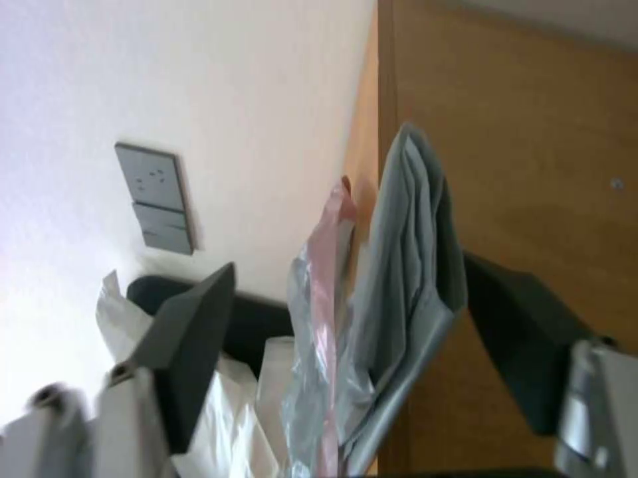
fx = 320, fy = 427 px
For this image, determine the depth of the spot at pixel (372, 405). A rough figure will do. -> 11 cm
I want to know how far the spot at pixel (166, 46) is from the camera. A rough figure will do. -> 35 cm
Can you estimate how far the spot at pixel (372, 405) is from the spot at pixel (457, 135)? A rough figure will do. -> 14 cm
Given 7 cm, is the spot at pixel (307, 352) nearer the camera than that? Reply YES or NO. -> NO
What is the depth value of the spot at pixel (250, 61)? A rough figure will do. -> 35 cm
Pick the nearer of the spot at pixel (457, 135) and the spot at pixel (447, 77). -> the spot at pixel (457, 135)
